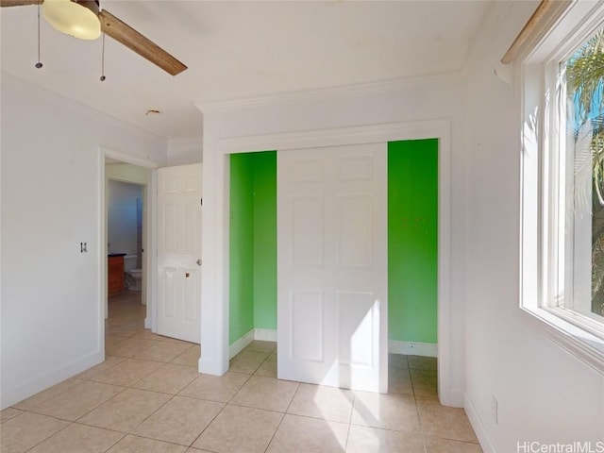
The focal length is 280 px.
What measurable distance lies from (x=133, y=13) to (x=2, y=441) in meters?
2.67

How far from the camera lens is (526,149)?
1.23 meters

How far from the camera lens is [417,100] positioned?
84.9 inches

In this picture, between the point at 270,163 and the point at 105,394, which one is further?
the point at 270,163

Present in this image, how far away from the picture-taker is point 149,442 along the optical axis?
1.72 m

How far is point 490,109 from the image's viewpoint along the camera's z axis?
1611 millimetres

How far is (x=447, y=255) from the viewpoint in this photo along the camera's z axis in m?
2.10

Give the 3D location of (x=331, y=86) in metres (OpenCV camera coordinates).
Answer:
(0.24, -1.14, 2.26)

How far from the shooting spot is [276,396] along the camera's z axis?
2.22m

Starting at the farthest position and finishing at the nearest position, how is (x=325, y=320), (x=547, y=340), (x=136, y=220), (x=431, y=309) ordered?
(x=136, y=220)
(x=431, y=309)
(x=325, y=320)
(x=547, y=340)

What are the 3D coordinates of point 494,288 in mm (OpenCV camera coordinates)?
(1074, 346, 1557)

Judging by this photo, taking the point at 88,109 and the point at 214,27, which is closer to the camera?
the point at 214,27

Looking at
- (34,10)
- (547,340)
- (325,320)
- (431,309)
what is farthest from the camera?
(431,309)

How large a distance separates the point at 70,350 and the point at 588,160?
12.3 ft

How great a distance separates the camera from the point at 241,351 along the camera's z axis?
3066 millimetres

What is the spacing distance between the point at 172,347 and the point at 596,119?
3.74 metres

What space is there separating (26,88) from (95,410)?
8.39ft

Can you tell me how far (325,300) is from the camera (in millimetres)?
2402

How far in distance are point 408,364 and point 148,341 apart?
2.93m

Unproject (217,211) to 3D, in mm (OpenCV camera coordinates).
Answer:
(-796, -138, 2625)

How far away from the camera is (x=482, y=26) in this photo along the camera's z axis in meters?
1.58

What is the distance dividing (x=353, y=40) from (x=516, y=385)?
6.71ft

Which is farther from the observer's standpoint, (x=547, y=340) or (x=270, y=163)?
(x=270, y=163)
